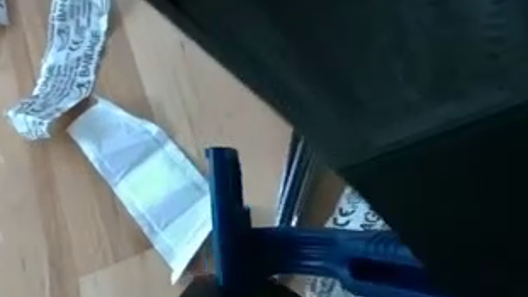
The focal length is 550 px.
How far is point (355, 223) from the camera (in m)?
0.161
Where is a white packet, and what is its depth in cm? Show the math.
Location: (150, 173)
Endpoints: (121, 199), (184, 156)
Apparent size = √((184 − 121)² + (199 − 156)²) = 76 px
Actual size ≈ 2.7 cm
Distance = focal length × actual size / apparent size = 550 × 2.7 / 76 = 19.5 cm
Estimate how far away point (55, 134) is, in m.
0.219
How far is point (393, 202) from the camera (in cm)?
5.6
